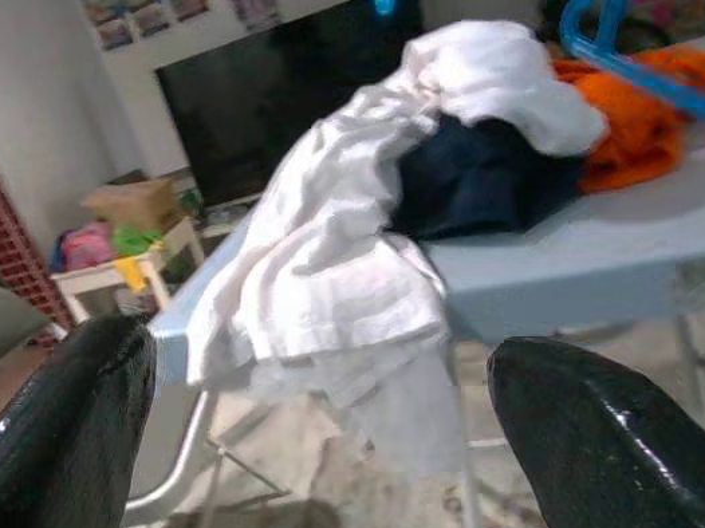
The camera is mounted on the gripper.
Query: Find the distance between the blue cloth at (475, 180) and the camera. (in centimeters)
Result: approx. 38.1 cm
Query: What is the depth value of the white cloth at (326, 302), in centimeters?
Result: approx. 34.8 cm
